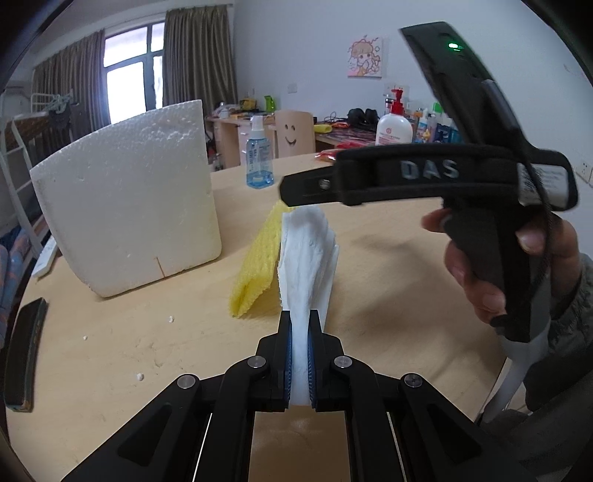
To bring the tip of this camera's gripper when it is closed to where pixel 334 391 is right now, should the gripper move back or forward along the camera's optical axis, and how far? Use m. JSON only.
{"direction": "back", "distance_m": 0.061}

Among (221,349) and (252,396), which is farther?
(221,349)

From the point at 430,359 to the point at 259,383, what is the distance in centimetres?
14.2

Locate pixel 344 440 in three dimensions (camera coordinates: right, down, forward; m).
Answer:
(0.028, 0.112, 0.105)

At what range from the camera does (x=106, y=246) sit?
156 millimetres

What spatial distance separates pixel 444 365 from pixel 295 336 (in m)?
0.130

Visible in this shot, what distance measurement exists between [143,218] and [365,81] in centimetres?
155.6

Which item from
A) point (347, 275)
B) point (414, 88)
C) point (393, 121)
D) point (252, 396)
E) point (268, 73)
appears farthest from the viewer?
point (268, 73)

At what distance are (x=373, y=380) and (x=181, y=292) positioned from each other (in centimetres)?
19.0

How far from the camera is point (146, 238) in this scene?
178 mm

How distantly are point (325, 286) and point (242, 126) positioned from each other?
1.878m

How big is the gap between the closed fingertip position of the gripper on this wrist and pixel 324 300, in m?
0.019

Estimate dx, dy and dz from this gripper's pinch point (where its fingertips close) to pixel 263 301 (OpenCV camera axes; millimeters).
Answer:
(-30, 3, 64)

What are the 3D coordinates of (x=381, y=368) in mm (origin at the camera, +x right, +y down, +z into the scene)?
(60, 80, 144)

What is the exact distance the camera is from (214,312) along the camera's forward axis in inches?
7.19

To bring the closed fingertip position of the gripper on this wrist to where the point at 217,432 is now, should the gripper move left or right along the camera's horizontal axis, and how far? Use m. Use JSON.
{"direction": "left", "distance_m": 0.022}

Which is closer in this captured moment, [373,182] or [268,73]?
[373,182]

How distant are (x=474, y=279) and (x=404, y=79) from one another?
1371mm

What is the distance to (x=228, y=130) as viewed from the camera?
2086 mm

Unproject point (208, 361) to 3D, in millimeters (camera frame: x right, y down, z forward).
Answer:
(-67, 76, 147)

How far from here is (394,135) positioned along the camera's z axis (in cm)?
34.5

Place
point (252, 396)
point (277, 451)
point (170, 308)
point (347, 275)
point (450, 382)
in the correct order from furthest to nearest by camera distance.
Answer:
point (347, 275) → point (170, 308) → point (450, 382) → point (277, 451) → point (252, 396)

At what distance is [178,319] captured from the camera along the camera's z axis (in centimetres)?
17.4

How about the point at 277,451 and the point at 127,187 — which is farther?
the point at 127,187

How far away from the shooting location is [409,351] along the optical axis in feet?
0.504

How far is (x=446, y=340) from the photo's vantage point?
0.157 metres

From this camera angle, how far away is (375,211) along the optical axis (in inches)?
13.03
